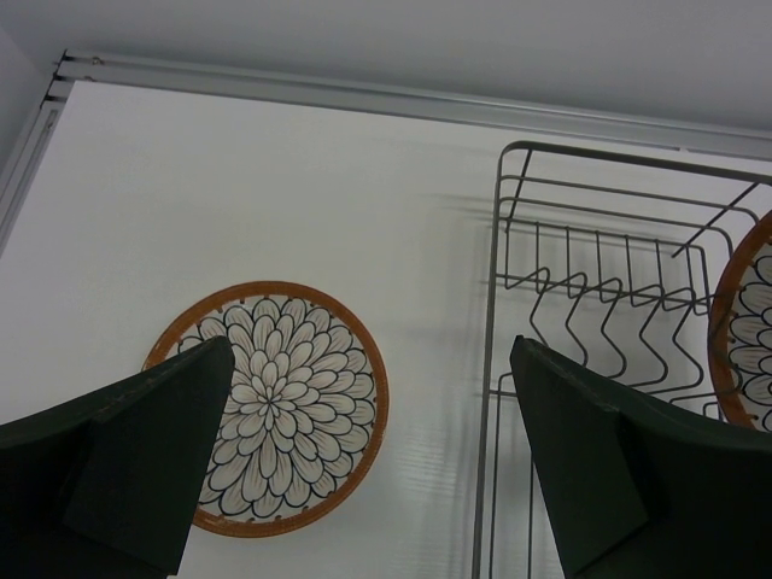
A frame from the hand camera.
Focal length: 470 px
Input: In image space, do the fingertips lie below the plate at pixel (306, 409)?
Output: No.
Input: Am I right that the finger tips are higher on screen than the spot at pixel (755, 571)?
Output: Yes.
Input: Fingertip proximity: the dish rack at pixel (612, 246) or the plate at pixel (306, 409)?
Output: The plate.
